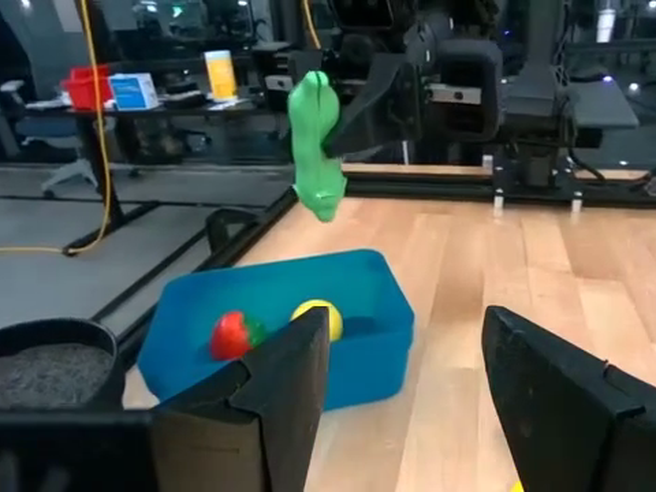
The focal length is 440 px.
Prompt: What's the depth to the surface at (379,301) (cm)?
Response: 39.1 centimetres

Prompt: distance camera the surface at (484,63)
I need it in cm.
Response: 26.2 centimetres

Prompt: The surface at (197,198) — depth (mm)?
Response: 3249 millimetres

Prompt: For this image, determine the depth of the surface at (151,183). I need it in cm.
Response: 367.3 centimetres

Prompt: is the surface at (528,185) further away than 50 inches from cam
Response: nope

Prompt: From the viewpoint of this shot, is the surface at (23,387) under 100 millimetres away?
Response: nope

